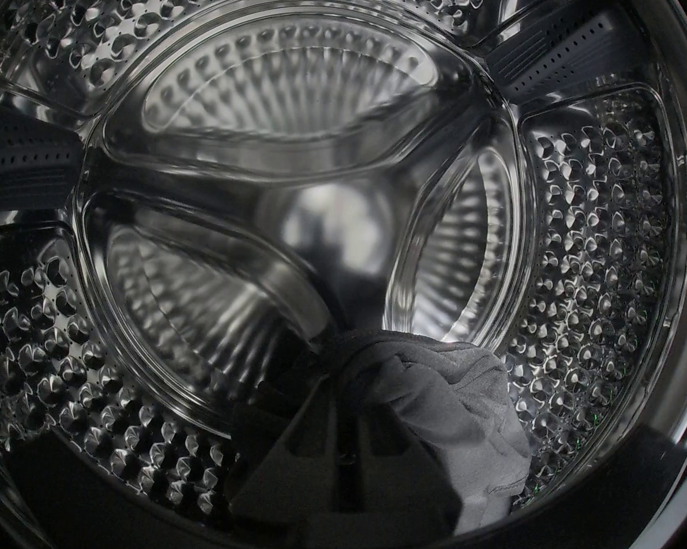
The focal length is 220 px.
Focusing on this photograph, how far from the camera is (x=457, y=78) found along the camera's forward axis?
15.6cm

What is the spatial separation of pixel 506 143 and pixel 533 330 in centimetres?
21.7

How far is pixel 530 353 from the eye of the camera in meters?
0.191

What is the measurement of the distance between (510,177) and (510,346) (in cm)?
20.4

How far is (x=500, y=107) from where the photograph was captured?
0.532ft

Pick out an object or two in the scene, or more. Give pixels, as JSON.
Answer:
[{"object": "ribbed paddle", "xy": [565, 46]}, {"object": "grey garment", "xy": [448, 409]}]

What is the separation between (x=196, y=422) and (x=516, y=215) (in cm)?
43.0

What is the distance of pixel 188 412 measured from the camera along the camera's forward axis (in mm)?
168

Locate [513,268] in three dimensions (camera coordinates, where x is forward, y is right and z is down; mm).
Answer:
(226, 213, -4)

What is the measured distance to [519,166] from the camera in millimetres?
190

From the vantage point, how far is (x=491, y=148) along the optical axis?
0.179 metres

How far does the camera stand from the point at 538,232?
0.201m

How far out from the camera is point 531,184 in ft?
0.627

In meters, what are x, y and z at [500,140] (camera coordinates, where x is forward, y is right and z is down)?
(0.176, 0.173, -0.144)

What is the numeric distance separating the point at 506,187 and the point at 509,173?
0.70 inches
